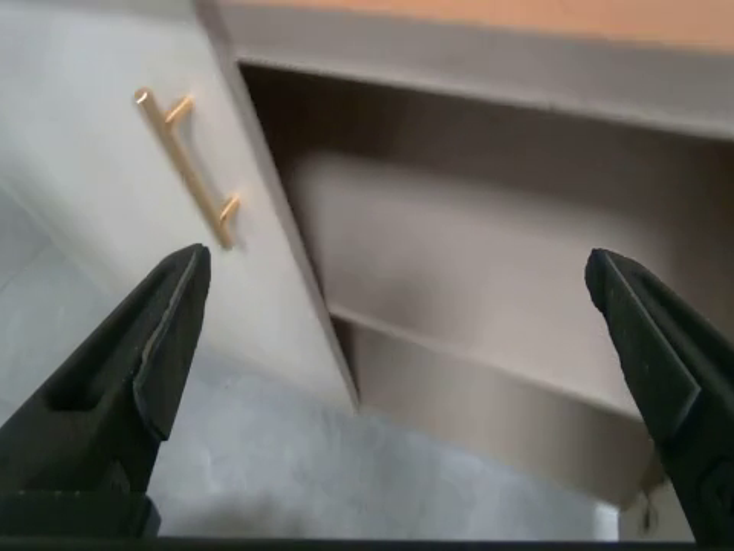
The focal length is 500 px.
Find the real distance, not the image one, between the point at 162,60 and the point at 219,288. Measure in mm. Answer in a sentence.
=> In the real scene, the point at 162,60 and the point at 219,288 are separated by 328 mm, point to point.
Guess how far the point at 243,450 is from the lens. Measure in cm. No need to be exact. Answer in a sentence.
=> The point at 243,450 lies at roughly 88 cm from the camera.
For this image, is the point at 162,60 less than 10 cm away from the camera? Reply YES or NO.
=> NO
